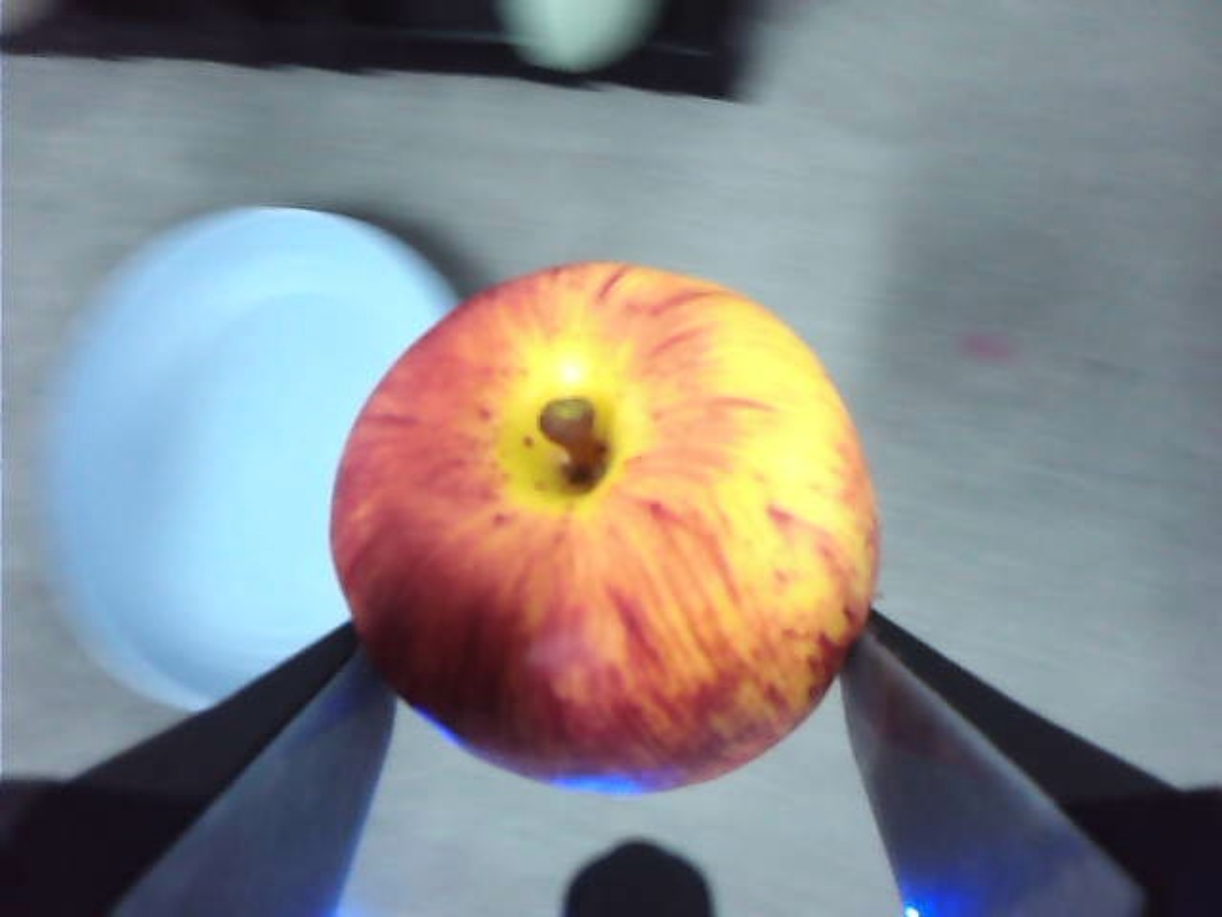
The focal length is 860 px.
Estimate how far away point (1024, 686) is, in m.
0.277
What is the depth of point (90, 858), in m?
0.067
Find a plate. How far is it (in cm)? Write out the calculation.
Pixel: (212, 440)
Edges: (138, 688), (297, 210)
Size in the image = sqrt((297 - 138)**2 + (688 - 210)**2) = 504 px
Actual size ~ 20.4 cm
Distance = focal length * actual size / size in the image = 860 * 20.4 / 504 = 34.8 cm
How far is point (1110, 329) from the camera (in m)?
0.285
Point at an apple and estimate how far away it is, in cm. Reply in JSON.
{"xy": [602, 526], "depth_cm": 9.5}
